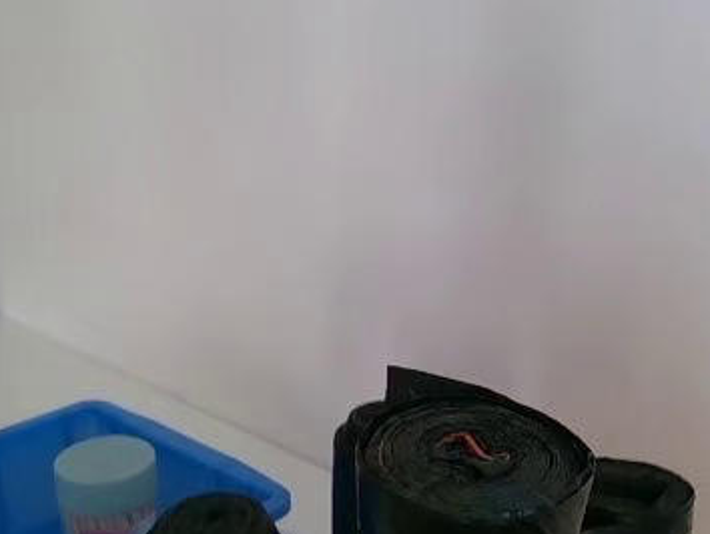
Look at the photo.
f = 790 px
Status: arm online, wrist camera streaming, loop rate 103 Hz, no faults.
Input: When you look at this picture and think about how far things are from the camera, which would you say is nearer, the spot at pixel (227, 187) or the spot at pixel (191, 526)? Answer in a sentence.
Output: The spot at pixel (191, 526) sits closer.
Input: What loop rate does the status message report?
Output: 103 Hz
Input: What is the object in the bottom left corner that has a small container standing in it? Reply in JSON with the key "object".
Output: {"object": "blue plastic tray"}
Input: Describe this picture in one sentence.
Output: Rolls of black plastic-like material stand next to a blue tray holding a small container with a pale lid, all in front of a plain pale wall.
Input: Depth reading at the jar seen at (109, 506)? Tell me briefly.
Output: Roughly 0.400 m.
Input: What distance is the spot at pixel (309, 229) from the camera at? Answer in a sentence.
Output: I'd say 0.532 m.
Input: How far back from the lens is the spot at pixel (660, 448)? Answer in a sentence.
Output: I'd say 0.396 m.
